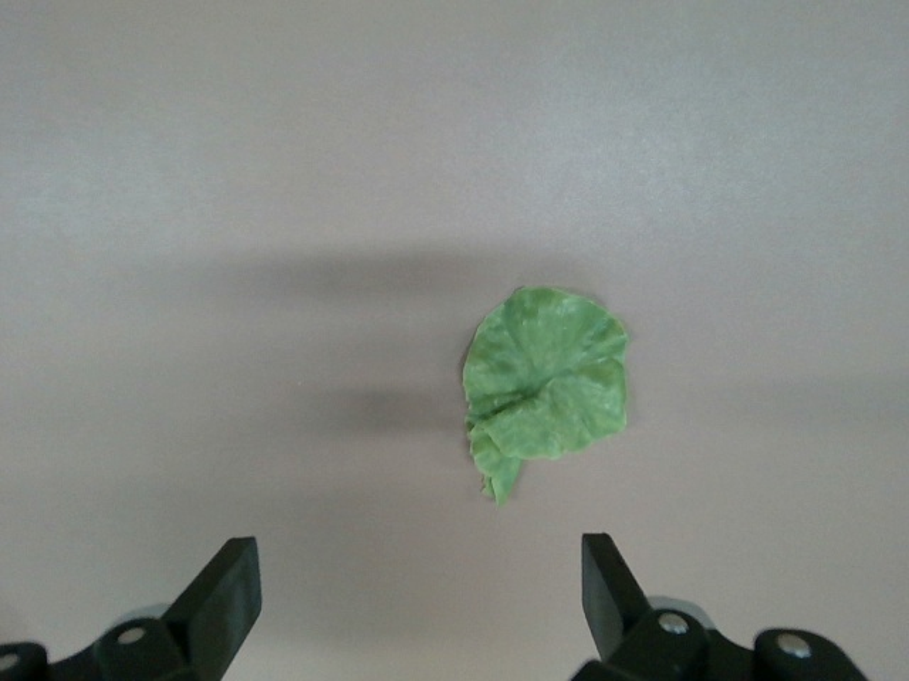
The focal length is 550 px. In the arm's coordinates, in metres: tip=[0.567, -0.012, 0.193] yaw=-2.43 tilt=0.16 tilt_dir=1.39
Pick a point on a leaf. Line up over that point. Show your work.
Leaf: pixel (544, 365)
Spot straight below the gripper: (474, 371)
Offset right in the image ~ 0.044 m
Offset up in the image ~ 0.005 m
Image right, in the arm's axes = (cos(yaw), sin(yaw)) = (cos(-2.43), sin(-2.43)) = (-0.757, -0.653)
Image up, in the arm's axes = (-sin(yaw), cos(yaw)) = (0.653, -0.757)
Move = offset right * image right + offset up * image up = 0.044 * (-0.757, -0.653) + 0.005 * (0.653, -0.757) = (-0.030, -0.033) m
Goal = tip + move = (0.567, -0.012) + (-0.030, -0.033) = (0.537, -0.045) m
Length of the move = sqrt((-0.030)**2 + (-0.033)**2) = 0.045 m
Lined up before the move (within 0.02 m)? 0.045 >= 0.02, so no
